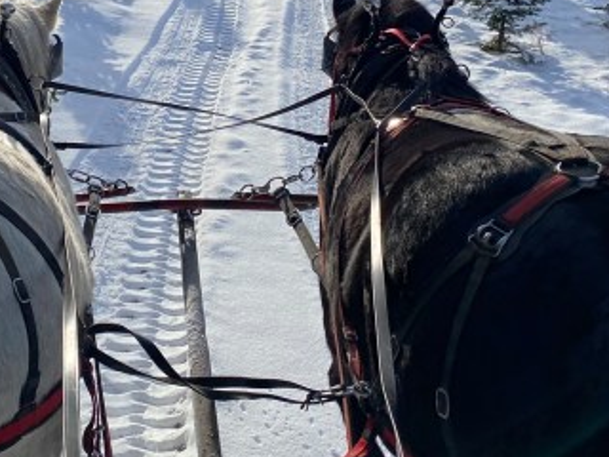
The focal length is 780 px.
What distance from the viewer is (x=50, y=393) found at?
2276mm

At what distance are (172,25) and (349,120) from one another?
10243 mm

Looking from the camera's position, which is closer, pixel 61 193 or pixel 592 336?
pixel 592 336

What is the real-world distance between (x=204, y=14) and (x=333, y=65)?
34.8 feet

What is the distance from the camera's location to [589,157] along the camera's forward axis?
2032 millimetres

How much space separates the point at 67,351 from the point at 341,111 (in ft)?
6.08

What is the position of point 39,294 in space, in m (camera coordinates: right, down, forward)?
(-0.78, 0.19, 2.23)

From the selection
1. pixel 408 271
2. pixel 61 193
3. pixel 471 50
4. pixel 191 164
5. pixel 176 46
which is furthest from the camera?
pixel 471 50

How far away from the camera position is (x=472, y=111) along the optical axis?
278cm

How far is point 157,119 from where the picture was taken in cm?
854

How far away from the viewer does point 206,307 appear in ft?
17.0

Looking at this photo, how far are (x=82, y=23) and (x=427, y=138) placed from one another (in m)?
10.9

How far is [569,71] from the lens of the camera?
42.2 ft

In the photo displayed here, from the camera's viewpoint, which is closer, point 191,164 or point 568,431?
point 568,431

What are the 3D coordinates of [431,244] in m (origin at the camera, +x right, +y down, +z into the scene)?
(0.32, 0.03, 2.13)

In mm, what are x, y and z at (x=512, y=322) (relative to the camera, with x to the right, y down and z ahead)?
(459, 201, 1874)

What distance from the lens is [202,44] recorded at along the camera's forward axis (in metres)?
11.8

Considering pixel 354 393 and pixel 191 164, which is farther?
pixel 191 164

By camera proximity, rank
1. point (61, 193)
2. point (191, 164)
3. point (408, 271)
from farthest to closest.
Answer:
point (191, 164), point (61, 193), point (408, 271)

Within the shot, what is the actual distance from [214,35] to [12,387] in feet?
36.1

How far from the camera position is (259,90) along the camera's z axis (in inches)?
383

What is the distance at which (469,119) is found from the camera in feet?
8.35

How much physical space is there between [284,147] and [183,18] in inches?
250
